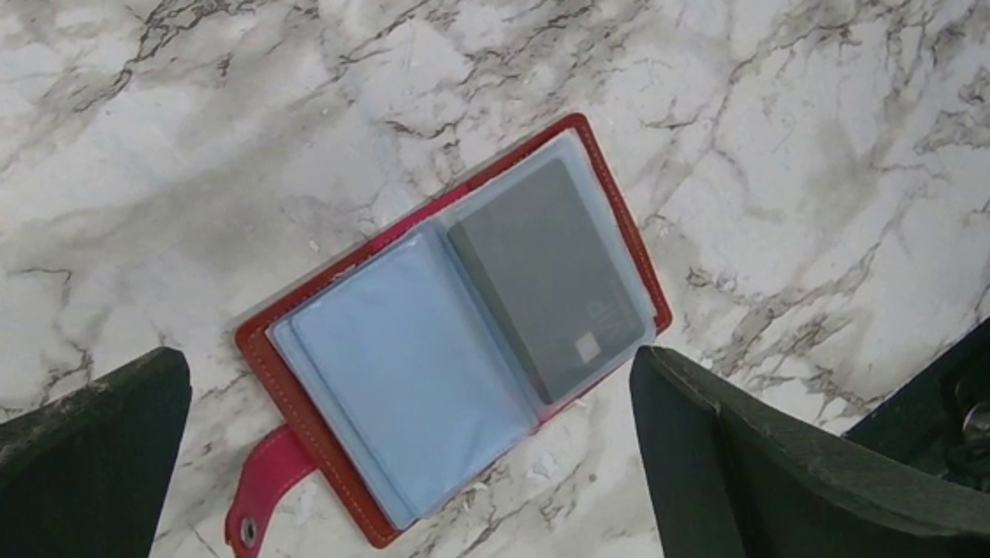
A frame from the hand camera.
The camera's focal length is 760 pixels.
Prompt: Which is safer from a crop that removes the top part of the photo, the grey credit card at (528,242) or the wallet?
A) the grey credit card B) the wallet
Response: B

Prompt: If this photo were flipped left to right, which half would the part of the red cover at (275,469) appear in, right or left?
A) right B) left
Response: A

